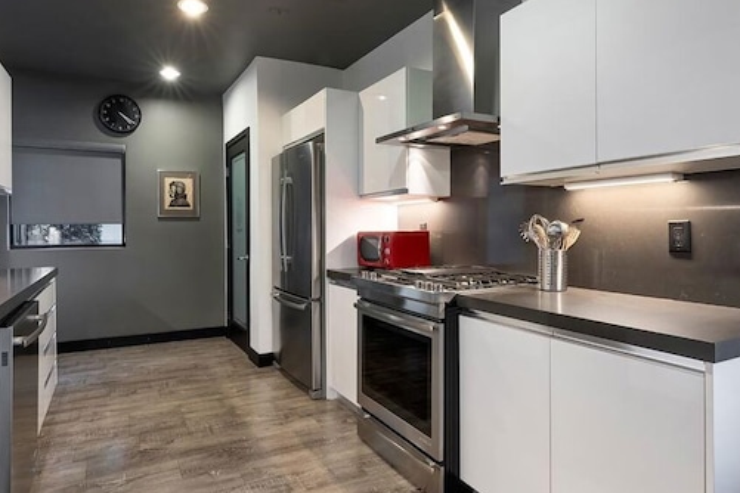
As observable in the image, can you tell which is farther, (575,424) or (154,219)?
(154,219)

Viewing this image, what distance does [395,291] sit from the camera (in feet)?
7.69

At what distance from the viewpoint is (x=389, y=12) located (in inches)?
127

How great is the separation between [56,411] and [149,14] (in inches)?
104

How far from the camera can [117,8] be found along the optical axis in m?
3.07

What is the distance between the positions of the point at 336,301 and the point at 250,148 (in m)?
1.83

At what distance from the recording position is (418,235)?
10.4 feet

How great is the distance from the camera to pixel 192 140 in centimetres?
505

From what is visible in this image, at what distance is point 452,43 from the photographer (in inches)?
103

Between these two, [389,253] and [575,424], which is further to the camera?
[389,253]

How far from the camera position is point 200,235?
5.14 m

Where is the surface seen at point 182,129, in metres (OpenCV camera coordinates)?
(-1.94, -1.22, 4.99)

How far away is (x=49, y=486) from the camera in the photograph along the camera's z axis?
87.9 inches

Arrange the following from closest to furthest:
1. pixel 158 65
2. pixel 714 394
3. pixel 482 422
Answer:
1. pixel 714 394
2. pixel 482 422
3. pixel 158 65

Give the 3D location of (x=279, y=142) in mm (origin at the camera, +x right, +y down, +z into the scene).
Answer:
(-769, -888, 4129)

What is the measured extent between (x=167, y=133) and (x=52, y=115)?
3.29 feet

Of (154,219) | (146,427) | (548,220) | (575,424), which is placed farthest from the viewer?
(154,219)

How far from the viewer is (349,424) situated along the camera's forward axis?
2.97 metres

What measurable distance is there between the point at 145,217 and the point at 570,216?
4.15 m

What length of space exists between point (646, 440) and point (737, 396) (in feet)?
0.82

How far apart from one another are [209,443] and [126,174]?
316 centimetres

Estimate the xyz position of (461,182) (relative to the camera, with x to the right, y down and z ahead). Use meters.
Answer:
(0.55, -0.39, 2.95)

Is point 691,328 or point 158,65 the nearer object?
point 691,328
